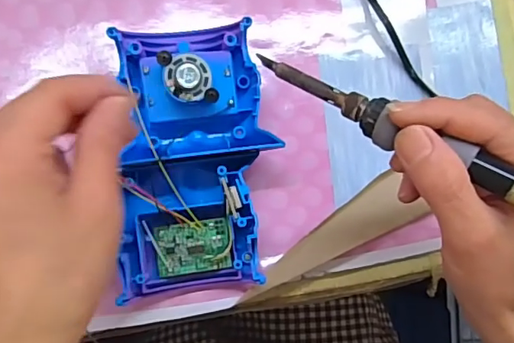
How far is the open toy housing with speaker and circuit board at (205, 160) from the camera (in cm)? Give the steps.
Edges: (194, 30), (203, 285)
Real size ~ 15.0 cm
Apparent size = sqrt((203 - 194)**2 + (285 - 30)**2) = 255 px
Focal length ~ 510 px
Distance = focal length * real size / apparent size = 510 * 15.0 / 255 = 30.0 cm
